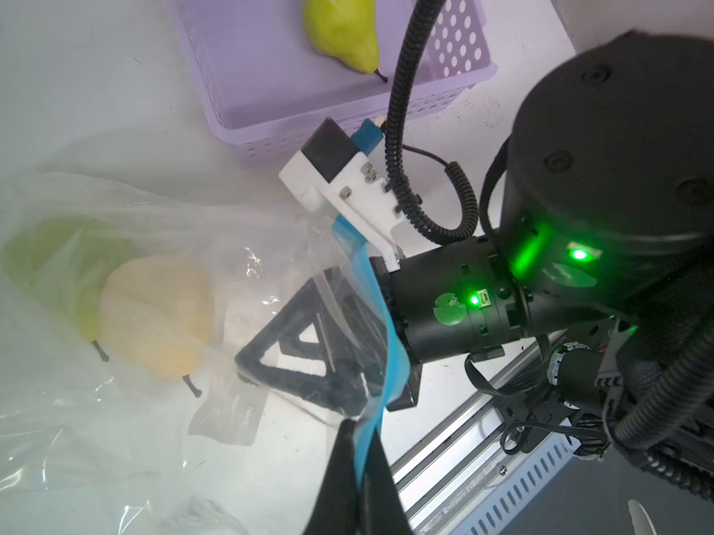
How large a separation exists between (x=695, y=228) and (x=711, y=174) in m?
0.013

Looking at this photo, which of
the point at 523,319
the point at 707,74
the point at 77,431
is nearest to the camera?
the point at 707,74

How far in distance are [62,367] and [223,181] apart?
0.666ft

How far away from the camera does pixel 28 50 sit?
265 millimetres

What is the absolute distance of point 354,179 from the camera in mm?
165

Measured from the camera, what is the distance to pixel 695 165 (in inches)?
2.82

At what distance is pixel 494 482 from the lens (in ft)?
1.117

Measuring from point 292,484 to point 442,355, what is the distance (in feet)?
0.787

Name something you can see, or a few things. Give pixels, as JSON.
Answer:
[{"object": "light-blue zip strip", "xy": [373, 296]}, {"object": "green pear", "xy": [61, 264]}, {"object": "yellow pear", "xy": [158, 315]}]

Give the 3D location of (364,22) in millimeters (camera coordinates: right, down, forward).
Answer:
(7, -212, 273)

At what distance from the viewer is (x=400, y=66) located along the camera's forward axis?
13.0 centimetres

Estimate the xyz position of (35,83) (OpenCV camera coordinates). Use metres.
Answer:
(-0.284, -0.153, 0.265)

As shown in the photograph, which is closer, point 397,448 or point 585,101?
point 585,101

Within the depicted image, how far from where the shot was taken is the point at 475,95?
35.5 cm

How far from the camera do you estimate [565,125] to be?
8.4 cm

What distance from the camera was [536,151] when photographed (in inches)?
3.40

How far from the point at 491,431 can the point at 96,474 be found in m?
0.388

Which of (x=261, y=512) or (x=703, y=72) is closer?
(x=703, y=72)
